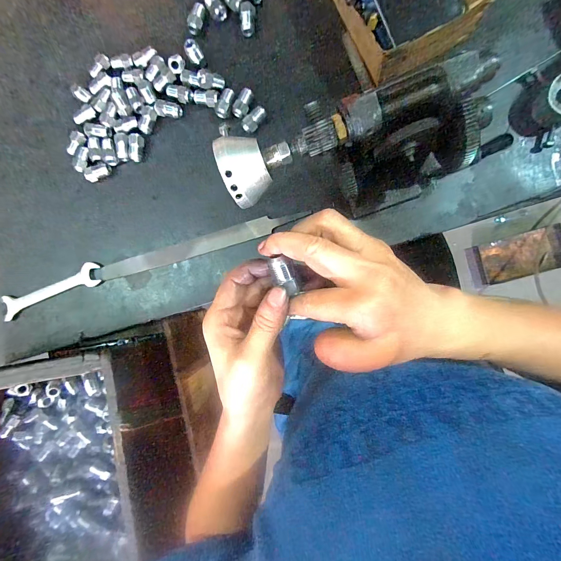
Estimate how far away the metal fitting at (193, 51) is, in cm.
38.8
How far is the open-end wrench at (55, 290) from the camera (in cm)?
44.3
